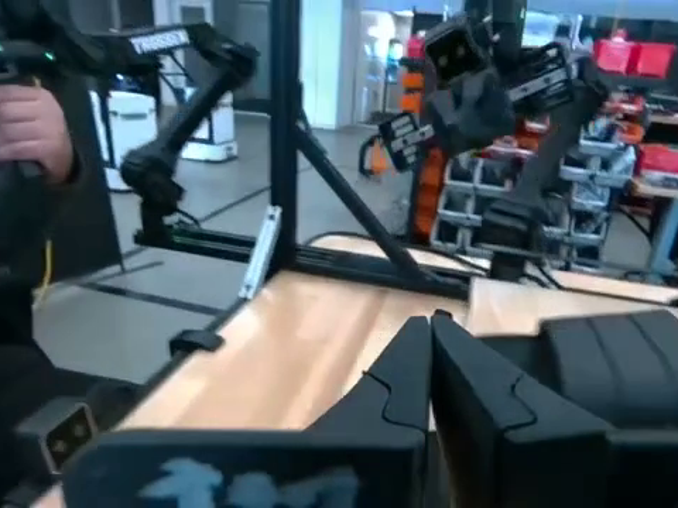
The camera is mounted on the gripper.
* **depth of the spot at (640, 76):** 168.1 centimeters
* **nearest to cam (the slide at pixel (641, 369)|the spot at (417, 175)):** the slide at pixel (641, 369)
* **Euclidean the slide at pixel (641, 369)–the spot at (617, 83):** 193.6 centimeters
